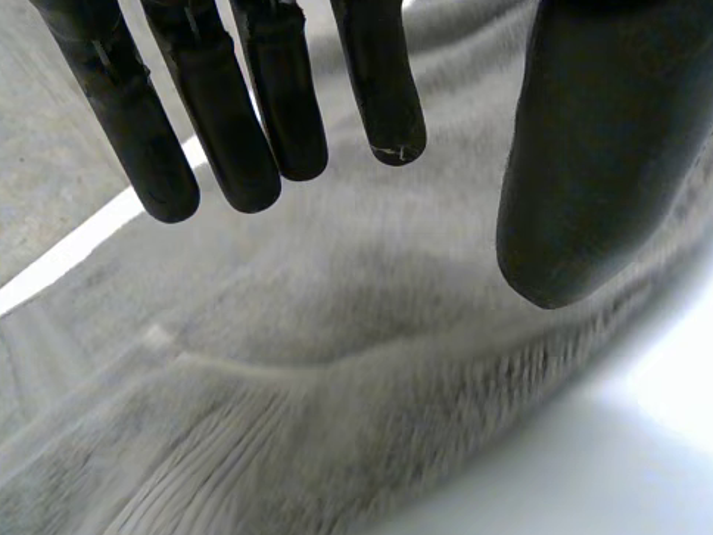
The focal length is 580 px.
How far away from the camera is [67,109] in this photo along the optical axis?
609 millimetres

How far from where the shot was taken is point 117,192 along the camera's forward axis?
648 millimetres

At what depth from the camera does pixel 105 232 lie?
566 mm

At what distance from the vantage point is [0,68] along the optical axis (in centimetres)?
56.7

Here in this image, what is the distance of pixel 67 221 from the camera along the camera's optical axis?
61.6 cm

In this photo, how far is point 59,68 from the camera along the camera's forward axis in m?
0.602

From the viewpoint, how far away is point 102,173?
0.638 metres

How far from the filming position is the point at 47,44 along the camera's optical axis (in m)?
0.593

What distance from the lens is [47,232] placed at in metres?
0.604

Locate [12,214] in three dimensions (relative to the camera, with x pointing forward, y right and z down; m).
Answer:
(0.582, -0.350, -0.054)
